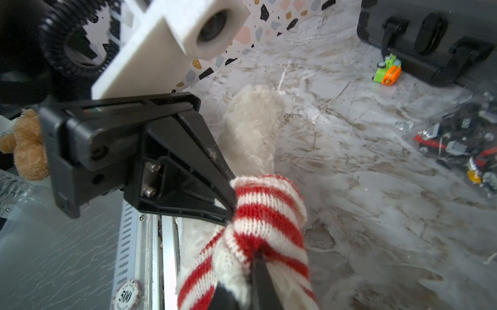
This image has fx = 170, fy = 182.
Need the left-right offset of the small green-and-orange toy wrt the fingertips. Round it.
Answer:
My estimate is 26 cm to the right.
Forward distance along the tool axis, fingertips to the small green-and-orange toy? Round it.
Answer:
27 cm along the approach axis.
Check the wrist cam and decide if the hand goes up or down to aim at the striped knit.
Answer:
Up.
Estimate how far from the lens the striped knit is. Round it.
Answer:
About 9 cm from the camera.
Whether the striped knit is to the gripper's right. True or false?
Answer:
True
